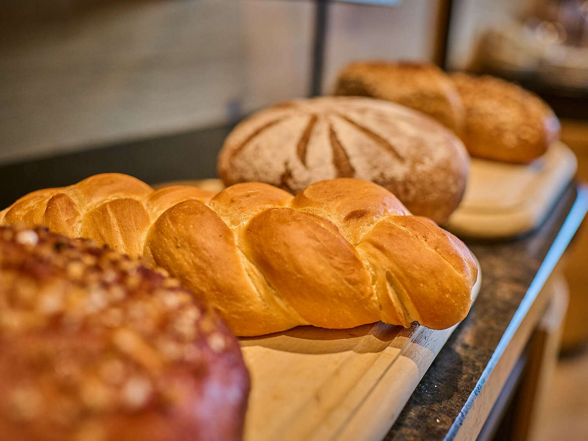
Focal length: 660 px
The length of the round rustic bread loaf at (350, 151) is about 24 centimetres.
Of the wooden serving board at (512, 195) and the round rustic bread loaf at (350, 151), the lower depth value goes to the round rustic bread loaf.
